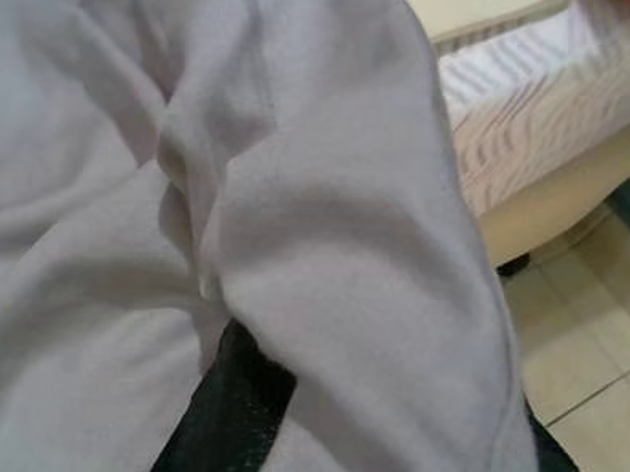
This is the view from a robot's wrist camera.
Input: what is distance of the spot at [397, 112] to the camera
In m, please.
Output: 0.078 m.
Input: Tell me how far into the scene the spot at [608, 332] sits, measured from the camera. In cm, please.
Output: 92.4 cm.
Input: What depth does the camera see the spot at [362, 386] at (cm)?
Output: 5.9 cm.
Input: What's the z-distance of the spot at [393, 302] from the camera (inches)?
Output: 2.4 in.
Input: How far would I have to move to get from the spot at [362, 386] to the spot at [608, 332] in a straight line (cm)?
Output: 96.7 cm.
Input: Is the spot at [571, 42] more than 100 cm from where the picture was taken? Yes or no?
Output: No.
